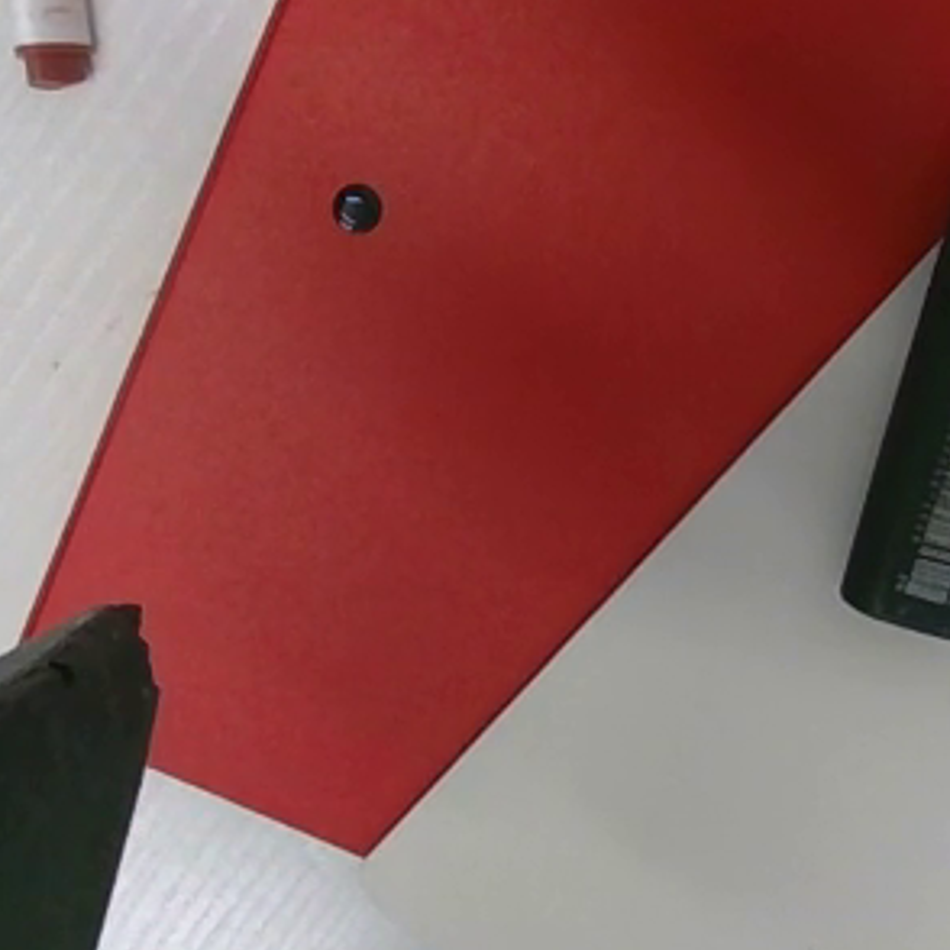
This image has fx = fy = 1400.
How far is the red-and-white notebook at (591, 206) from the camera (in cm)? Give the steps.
Actual size ≈ 10.6 cm
Edge pixels: (253, 67), (865, 320)
Size in the image = √((865 - 253)² + (320 - 67)²) = 662 px
Distance from the camera = focal length · actual size / size in the image = 1400 · 10.6 / 662 = 22.4 cm
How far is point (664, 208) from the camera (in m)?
0.223
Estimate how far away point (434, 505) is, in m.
0.239
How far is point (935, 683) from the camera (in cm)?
23.6
